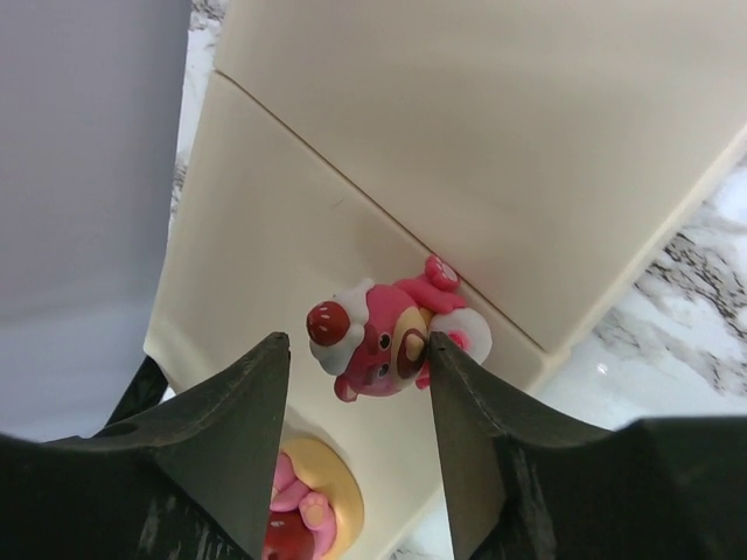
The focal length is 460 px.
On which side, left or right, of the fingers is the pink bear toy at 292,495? left
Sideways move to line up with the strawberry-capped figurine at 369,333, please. right 0.4 centimetres
